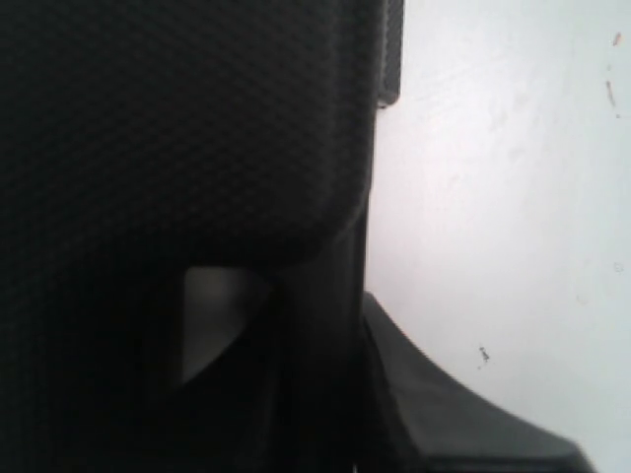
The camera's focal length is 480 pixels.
From the camera's point of view, how much farther is point <626, 409> than the handle at <325, 326>, in centimetres? About 4.7 centimeters.
Which sits in front relative to the camera, point <411, 336> or point <411, 367>? Point <411, 367>, I think.
Is the gap between the camera and point <175, 242> smaller than 3 centimeters? Return a boolean. False
depth of point <279, 166>
(in centimetres) It's about 7.0 centimeters away.
Along the viewing direction, how far away is point <99, 178>, in centimetres? 6.8 centimeters or so.
Give the depth of point <436, 94> relative to the camera. (in centimetres) The camera is 12.1 centimeters from point <436, 94>.
Point <279, 166> to the handle at <325, 326>, how far, in centimetres? Approximately 3.2 centimeters.
